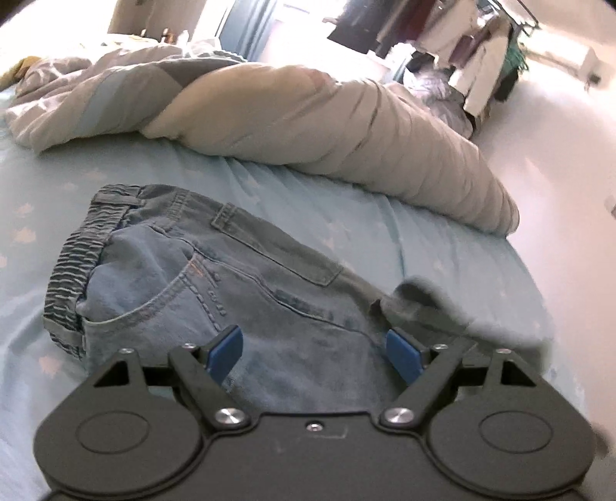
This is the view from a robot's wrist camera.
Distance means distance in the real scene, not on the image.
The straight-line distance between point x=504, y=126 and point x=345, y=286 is 230.2 centimetres.
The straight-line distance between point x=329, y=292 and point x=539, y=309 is 69.4 centimetres.
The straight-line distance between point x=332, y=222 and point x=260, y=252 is 17.9 centimetres.
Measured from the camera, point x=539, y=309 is 60.5 centimetres away.
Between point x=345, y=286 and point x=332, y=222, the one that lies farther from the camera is point x=332, y=222.
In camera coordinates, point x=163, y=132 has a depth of 37.2 centimetres.
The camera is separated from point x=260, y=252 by 28.0 centimetres.
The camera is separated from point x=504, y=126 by 170.1 centimetres.
